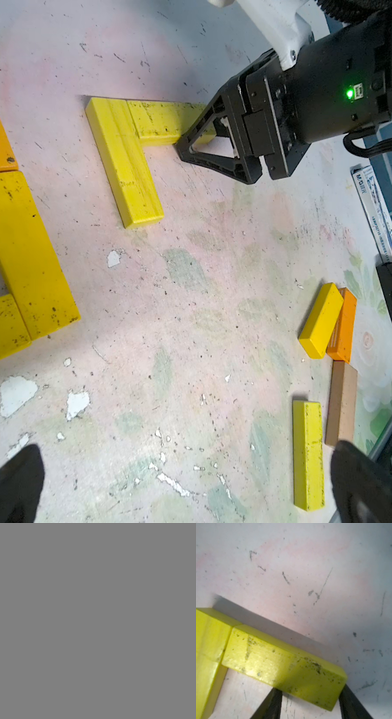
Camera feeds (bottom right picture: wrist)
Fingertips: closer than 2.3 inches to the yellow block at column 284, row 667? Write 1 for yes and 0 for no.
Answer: 1
